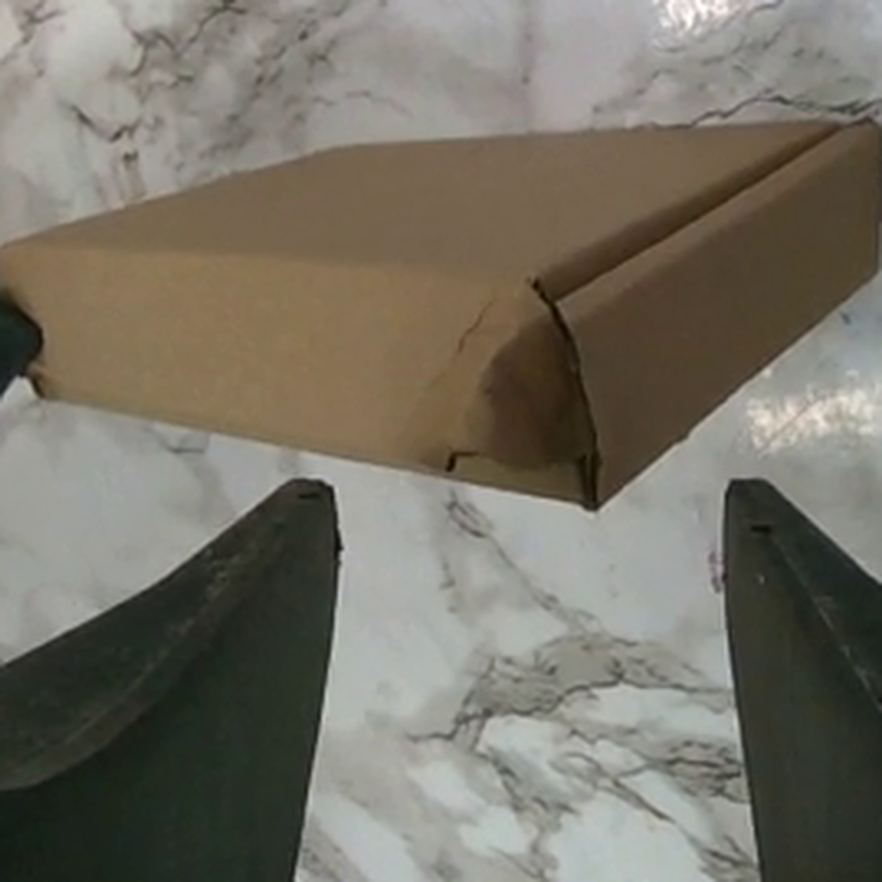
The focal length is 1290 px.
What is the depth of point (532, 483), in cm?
15.5
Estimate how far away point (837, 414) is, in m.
0.229
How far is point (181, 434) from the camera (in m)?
0.365
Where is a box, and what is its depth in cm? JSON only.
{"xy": [522, 313], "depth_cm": 14.6}
